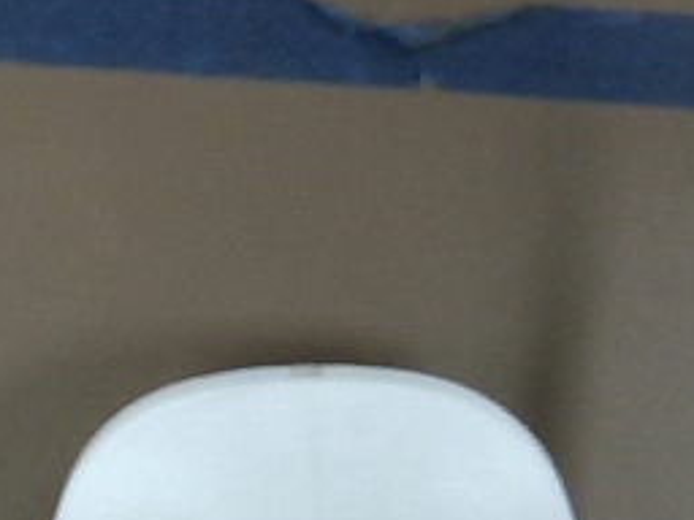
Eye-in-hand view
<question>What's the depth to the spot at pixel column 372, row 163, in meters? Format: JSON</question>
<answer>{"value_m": 0.141}</answer>
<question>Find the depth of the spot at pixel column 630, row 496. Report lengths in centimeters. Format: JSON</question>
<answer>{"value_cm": 14.7}</answer>
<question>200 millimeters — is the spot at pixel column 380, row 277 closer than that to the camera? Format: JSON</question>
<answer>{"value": true}</answer>
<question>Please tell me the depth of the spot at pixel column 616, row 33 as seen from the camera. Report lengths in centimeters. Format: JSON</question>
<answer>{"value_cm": 14.3}</answer>
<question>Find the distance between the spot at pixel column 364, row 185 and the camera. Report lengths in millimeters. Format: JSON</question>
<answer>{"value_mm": 141}</answer>
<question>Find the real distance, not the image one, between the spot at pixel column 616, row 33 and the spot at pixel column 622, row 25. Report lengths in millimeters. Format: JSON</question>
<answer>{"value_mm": 1}</answer>
